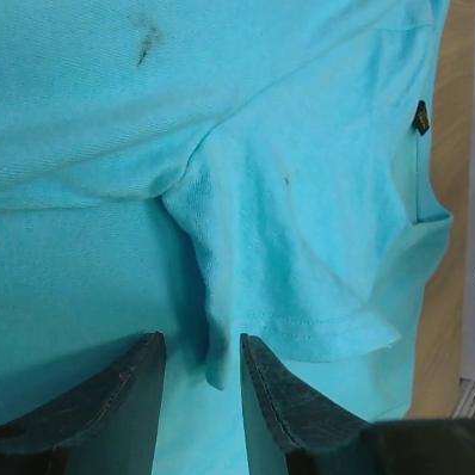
Tell me whether the small black label sits left of the fingers.
A. No
B. Yes
A
Advance the TCP 17in along its approach direction: would it remain short of the small black label?
A. Yes
B. No
B
